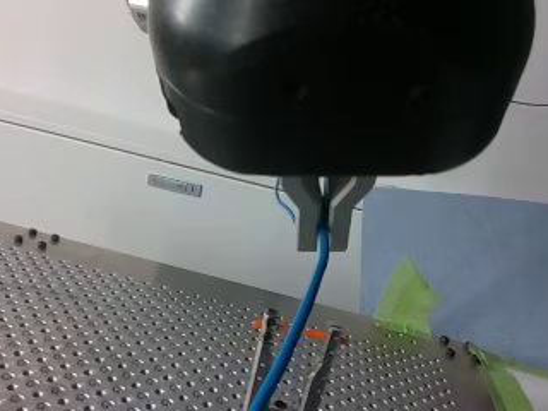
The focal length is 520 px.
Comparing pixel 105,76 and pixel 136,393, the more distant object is pixel 105,76.
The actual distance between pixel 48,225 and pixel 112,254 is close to 599 millimetres.
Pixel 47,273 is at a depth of 569 millimetres.
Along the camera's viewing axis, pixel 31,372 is 408 millimetres out.
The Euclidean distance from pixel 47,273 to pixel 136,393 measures 223 millimetres.
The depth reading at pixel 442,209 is 1013 millimetres.
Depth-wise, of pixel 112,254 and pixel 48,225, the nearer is pixel 112,254.
